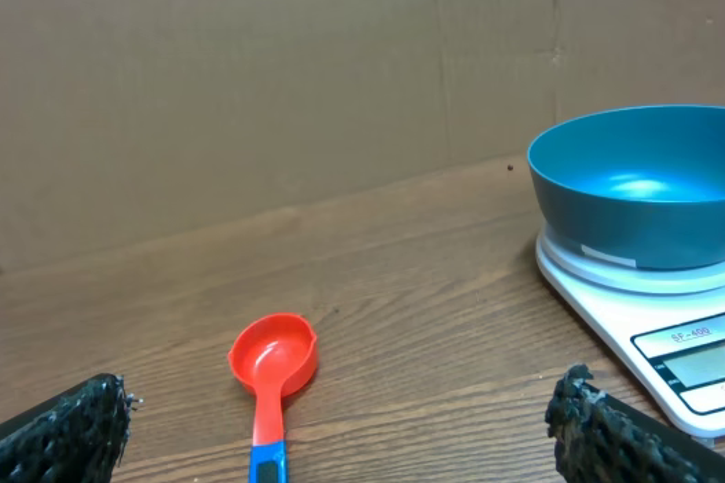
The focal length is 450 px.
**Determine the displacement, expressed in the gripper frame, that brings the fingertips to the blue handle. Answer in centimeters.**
left: 4.5, down: 15.8 and forward: 10.7

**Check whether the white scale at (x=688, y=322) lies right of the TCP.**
Yep

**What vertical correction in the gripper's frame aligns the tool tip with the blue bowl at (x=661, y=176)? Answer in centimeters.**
down: 4.3

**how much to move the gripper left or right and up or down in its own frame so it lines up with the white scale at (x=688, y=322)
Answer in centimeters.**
right: 21.3 and down: 9.4

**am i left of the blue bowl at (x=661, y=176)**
Yep

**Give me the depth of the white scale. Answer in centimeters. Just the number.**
27.5

